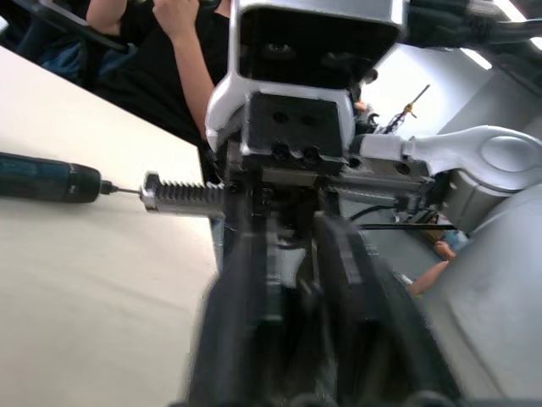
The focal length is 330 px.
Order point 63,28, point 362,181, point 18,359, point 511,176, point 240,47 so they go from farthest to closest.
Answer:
point 63,28 > point 511,176 > point 18,359 > point 362,181 > point 240,47

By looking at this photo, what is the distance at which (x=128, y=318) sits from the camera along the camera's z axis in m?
0.27

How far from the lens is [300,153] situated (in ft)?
0.37

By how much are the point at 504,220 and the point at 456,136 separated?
0.08 metres

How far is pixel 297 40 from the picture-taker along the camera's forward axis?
96mm

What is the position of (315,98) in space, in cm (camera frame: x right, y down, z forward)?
(1.6, -3.8, 12.3)

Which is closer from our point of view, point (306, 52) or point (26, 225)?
point (306, 52)

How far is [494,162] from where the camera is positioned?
0.26 m

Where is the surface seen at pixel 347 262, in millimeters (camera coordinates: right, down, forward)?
(16, 13, 69)

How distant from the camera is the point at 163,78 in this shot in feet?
3.13

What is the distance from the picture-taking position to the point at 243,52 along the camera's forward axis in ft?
0.34

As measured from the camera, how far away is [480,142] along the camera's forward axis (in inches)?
10.75

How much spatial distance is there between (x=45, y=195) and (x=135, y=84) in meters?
0.77

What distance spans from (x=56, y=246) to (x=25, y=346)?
93mm

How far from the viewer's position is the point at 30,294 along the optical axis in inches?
9.38

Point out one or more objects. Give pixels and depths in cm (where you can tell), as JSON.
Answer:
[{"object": "electric screwdriver", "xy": [42, 178], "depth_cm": 28.8}, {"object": "person", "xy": [170, 51]}]

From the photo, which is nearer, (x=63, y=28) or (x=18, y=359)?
(x=18, y=359)

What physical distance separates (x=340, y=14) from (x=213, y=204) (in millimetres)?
94
